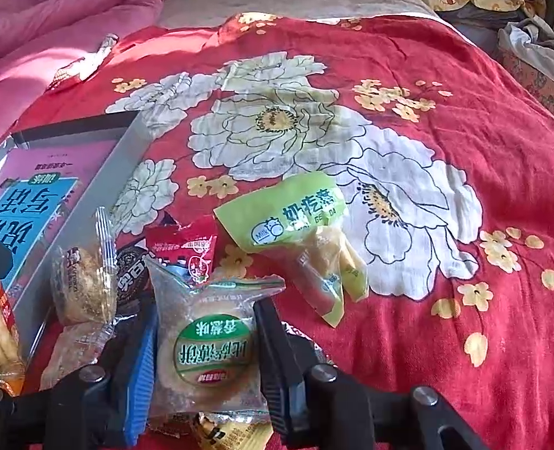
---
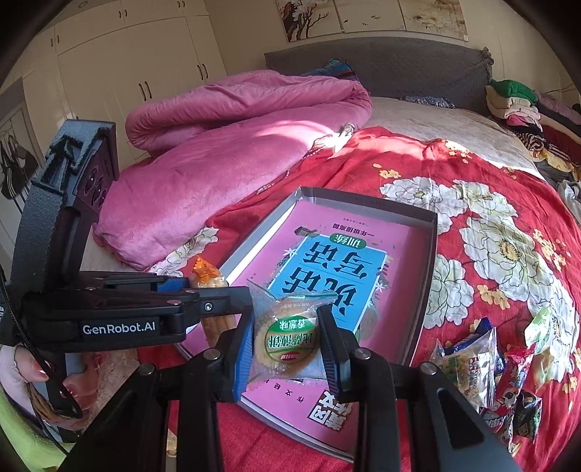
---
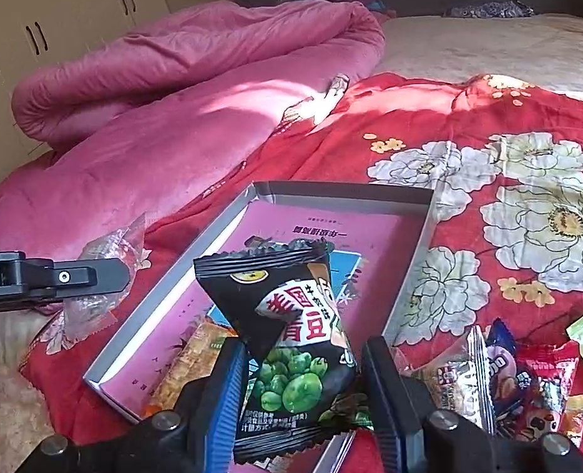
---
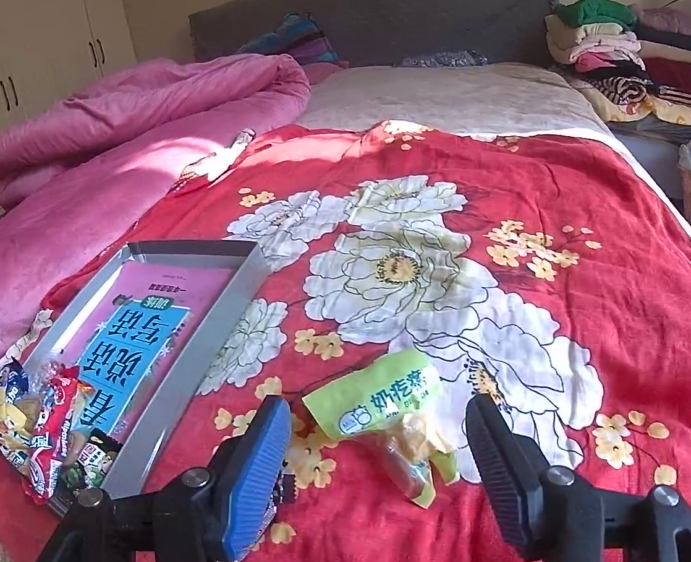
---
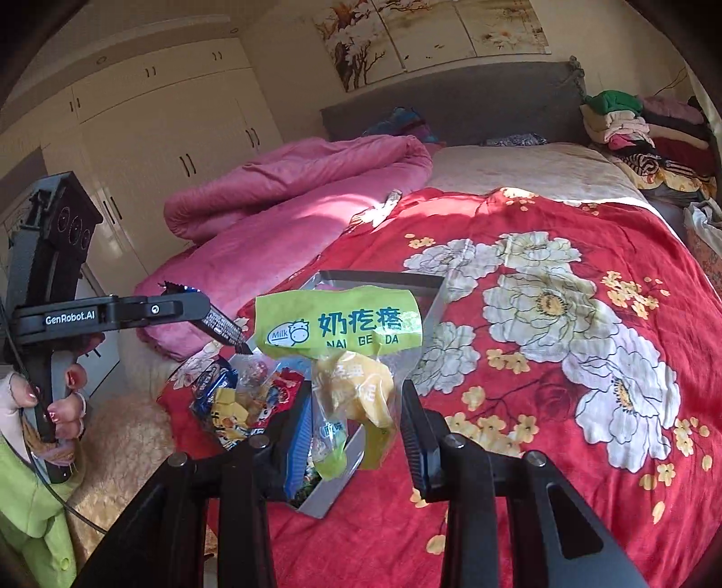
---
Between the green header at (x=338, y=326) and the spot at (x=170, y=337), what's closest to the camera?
the green header at (x=338, y=326)

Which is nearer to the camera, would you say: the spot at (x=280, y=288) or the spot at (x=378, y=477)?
the spot at (x=378, y=477)

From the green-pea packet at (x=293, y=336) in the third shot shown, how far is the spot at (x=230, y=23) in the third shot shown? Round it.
38 in

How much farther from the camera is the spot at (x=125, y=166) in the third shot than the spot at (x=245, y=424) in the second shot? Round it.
14 in

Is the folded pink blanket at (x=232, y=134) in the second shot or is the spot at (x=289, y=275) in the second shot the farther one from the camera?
the folded pink blanket at (x=232, y=134) in the second shot

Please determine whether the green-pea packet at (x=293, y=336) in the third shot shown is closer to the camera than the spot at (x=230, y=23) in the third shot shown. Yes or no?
yes

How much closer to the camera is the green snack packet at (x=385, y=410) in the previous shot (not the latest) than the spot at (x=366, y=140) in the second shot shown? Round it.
13 in

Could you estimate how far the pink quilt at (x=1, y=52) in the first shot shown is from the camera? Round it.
22 in

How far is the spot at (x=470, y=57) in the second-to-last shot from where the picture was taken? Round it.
58 in

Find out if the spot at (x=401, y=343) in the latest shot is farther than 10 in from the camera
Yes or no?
no

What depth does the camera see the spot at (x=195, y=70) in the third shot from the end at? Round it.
30 in

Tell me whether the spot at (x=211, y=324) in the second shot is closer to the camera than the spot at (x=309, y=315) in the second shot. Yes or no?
no

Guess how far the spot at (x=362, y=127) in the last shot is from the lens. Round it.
74 in

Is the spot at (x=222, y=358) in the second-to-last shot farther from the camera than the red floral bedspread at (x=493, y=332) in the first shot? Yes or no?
yes

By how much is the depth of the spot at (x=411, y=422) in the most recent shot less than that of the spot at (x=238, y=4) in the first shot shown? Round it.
30 in

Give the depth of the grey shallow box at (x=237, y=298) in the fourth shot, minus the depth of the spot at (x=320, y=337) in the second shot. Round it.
9 in

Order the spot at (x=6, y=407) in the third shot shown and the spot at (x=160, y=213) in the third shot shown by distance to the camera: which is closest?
the spot at (x=6, y=407) in the third shot shown

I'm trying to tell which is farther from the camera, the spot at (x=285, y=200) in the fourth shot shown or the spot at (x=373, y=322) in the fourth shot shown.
the spot at (x=285, y=200) in the fourth shot shown

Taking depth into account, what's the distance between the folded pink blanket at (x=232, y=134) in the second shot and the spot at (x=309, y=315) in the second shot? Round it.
22 in

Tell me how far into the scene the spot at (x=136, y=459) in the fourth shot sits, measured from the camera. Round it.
8 in

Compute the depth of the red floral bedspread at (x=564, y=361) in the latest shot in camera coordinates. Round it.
8 in

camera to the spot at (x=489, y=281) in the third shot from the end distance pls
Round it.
11 in

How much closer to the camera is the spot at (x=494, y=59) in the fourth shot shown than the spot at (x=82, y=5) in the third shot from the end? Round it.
15 in

